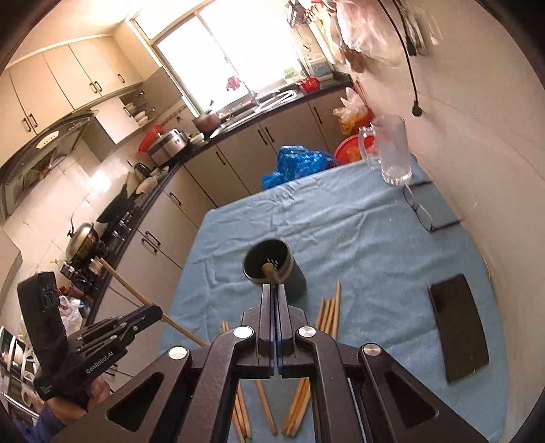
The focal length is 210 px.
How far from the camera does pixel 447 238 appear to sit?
282mm

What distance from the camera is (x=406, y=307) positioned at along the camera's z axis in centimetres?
25.8

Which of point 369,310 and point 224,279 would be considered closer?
point 369,310

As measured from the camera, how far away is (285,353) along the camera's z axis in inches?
2.79

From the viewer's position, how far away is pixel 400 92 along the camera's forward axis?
0.501m

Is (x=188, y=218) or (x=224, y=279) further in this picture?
(x=188, y=218)

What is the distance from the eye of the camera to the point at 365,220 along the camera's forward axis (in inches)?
15.92

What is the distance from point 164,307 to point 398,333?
47.45 inches

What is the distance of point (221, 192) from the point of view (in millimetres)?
1772

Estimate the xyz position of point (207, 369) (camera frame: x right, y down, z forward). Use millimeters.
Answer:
(-21, 44, 57)

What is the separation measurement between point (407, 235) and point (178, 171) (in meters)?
1.603

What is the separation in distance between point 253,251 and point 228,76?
1941mm

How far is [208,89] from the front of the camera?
1.609 m

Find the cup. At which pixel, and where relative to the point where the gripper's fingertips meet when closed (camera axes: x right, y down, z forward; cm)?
(298, 280), offset (4.8, 4.0, 21.5)

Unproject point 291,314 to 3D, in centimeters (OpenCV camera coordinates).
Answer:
(1.1, 3.8, 9.7)

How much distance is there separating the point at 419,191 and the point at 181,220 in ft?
4.692

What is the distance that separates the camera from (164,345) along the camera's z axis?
0.417 meters

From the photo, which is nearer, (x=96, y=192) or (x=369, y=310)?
(x=369, y=310)
